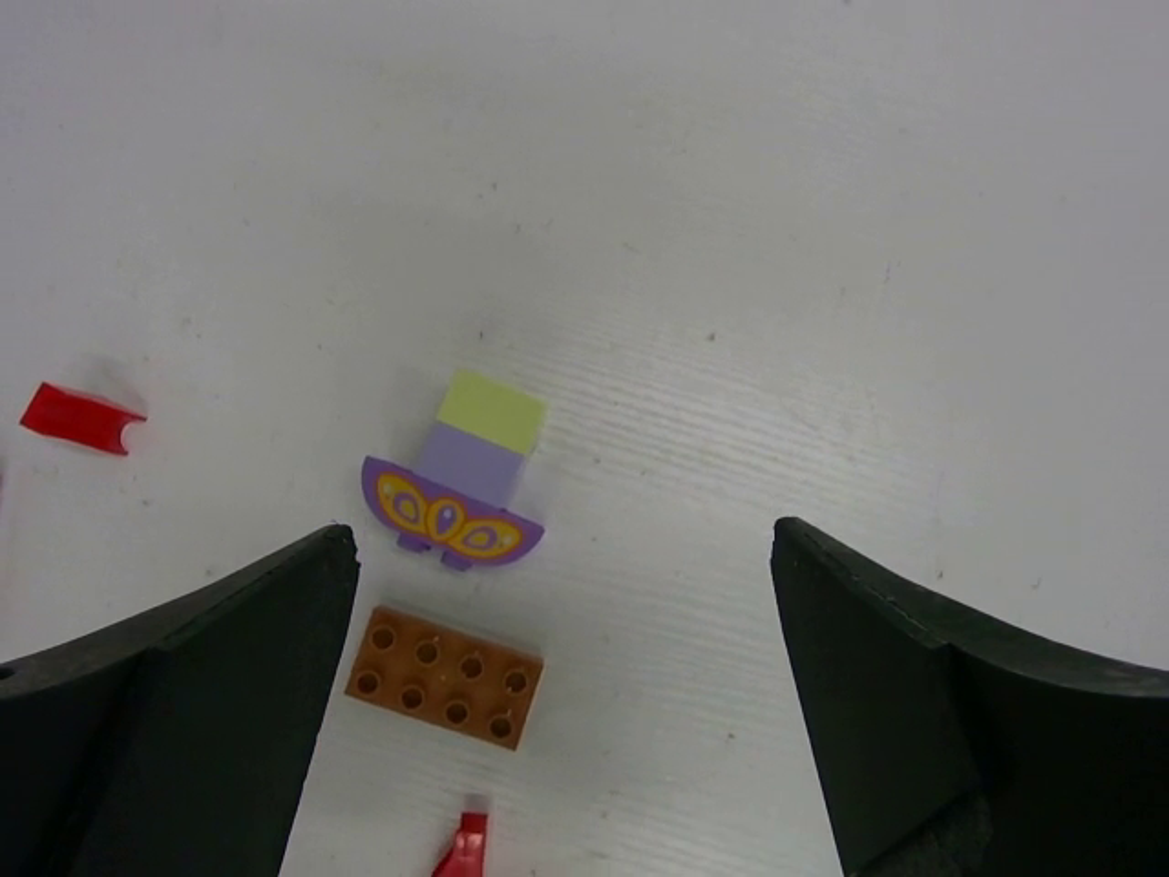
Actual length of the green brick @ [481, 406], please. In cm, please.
3cm

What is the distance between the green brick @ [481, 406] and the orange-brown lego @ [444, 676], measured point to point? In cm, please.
9cm

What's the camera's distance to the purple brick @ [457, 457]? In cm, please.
24cm

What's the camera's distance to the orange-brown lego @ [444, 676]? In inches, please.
10in

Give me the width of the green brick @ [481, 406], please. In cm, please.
2cm

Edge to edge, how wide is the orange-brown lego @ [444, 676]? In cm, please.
3cm

